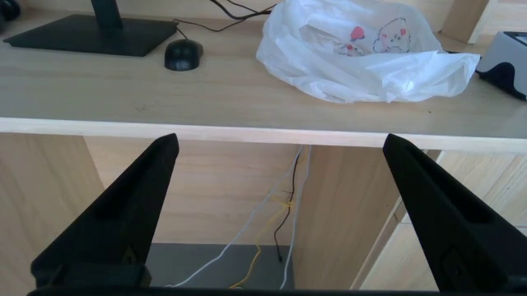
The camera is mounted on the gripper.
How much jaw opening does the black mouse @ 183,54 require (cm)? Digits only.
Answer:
5.5
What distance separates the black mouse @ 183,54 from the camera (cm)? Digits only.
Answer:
39.1
